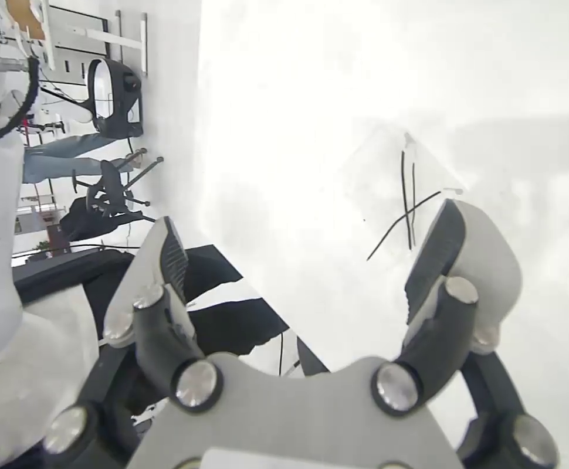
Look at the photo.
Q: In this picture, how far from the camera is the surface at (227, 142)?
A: Maybe 39.3 cm.
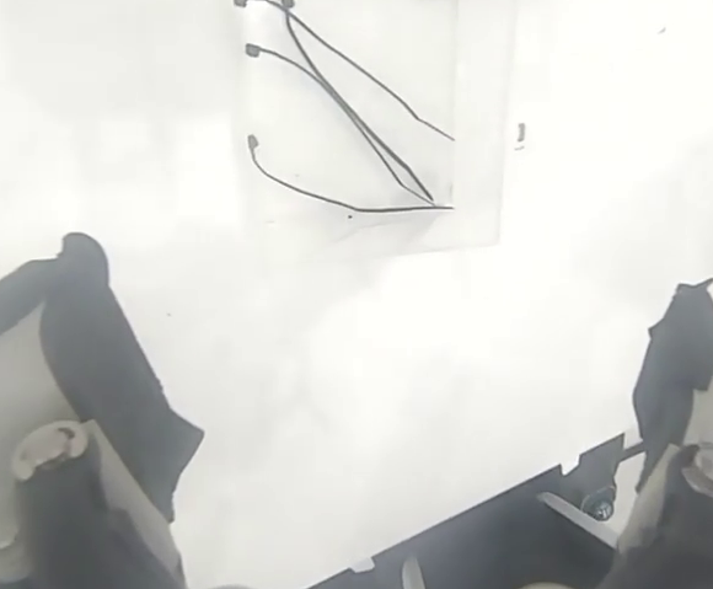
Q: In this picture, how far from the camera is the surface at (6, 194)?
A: Maybe 20.6 cm.
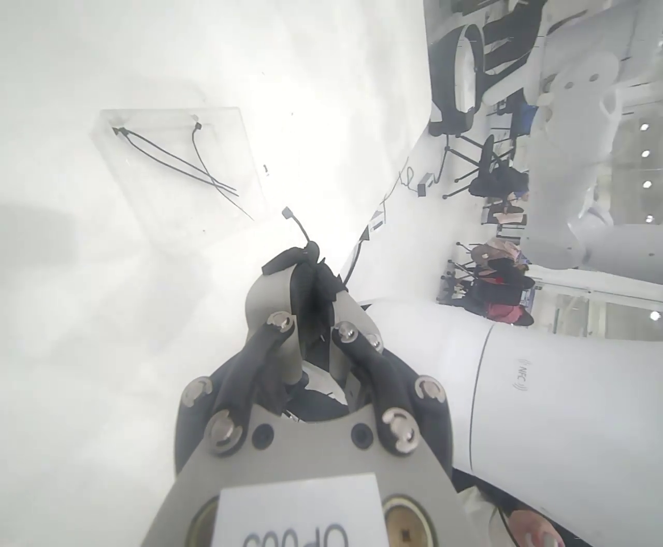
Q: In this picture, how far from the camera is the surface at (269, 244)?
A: Maybe 28.3 cm.
